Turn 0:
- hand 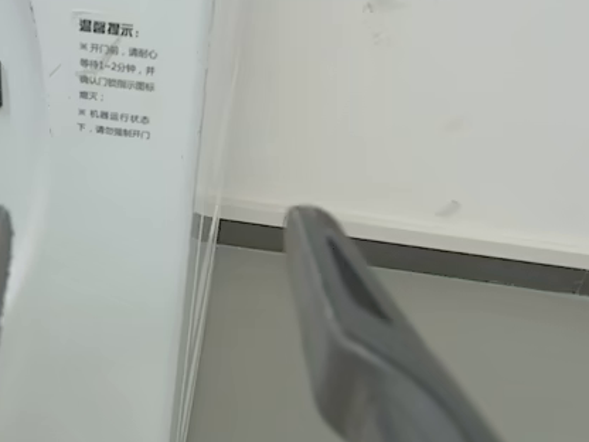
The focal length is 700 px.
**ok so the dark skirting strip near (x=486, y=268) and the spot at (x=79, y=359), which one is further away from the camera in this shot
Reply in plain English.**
Between the dark skirting strip near (x=486, y=268) and the spot at (x=79, y=359), the one lying at greater depth is the dark skirting strip near (x=486, y=268).

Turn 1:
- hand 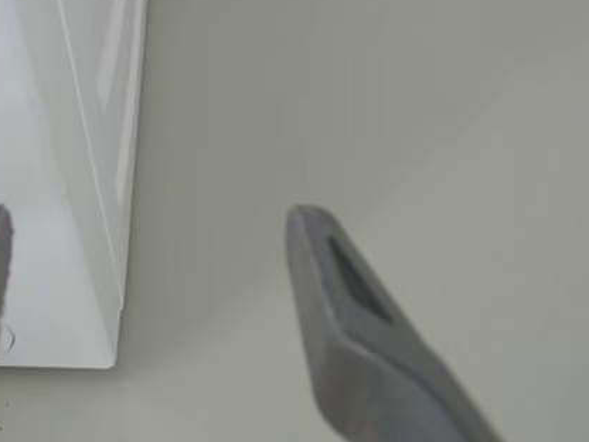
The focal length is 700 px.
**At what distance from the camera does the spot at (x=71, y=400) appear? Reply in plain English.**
The camera's distance to the spot at (x=71, y=400) comes out to 469 mm.

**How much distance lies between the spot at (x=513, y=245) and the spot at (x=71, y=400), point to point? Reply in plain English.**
The direct distance between the spot at (x=513, y=245) and the spot at (x=71, y=400) works out to 348 mm.

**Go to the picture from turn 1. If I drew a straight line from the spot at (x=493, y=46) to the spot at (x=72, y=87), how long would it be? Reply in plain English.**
Taking depth into account, the spot at (x=493, y=46) and the spot at (x=72, y=87) are 509 mm apart.

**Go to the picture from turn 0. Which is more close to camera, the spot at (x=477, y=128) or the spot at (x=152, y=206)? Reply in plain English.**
Of the spot at (x=477, y=128) and the spot at (x=152, y=206), the shallower in depth is the spot at (x=152, y=206).

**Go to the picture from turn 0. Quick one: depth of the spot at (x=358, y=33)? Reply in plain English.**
From the lens, the spot at (x=358, y=33) is about 864 mm away.

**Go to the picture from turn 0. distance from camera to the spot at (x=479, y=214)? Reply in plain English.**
The spot at (x=479, y=214) appears at a camera distance of 993 mm.

